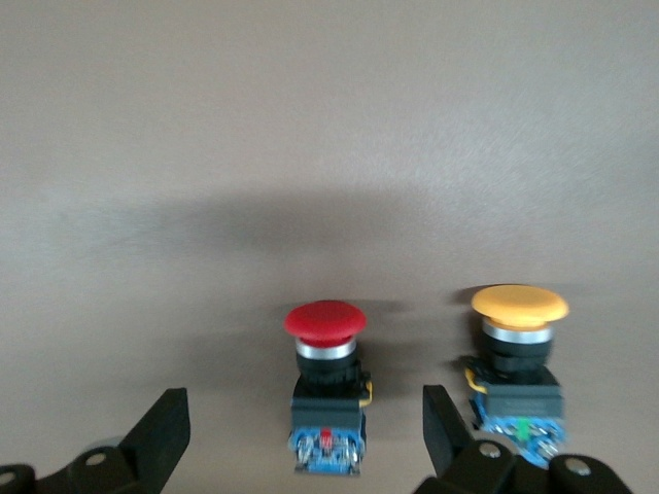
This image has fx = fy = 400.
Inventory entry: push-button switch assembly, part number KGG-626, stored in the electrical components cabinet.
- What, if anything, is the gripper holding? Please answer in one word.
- Nothing
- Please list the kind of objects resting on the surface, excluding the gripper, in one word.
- Buttons
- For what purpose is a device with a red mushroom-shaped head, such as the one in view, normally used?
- Stopping a machine in an emergency
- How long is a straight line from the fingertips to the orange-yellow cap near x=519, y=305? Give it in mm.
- 99 millimeters
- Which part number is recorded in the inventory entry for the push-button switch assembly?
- The recorded part number is KGG-626.
